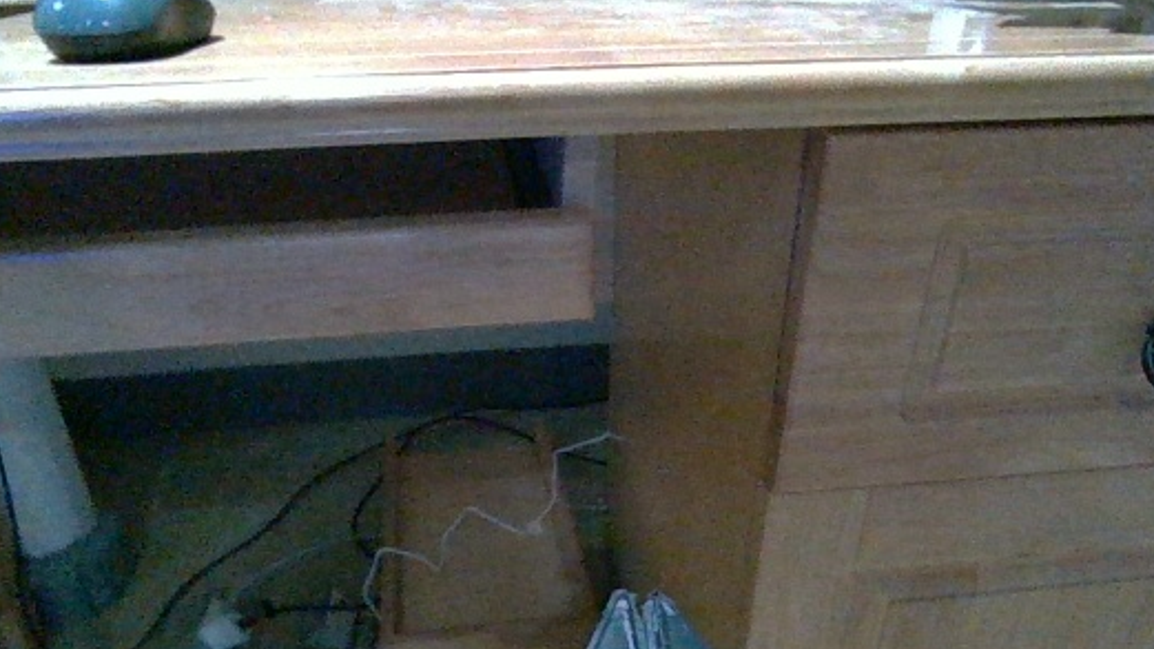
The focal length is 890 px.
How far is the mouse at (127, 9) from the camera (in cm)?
38.8
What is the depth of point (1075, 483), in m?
0.514
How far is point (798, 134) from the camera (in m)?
0.410
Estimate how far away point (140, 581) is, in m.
1.160
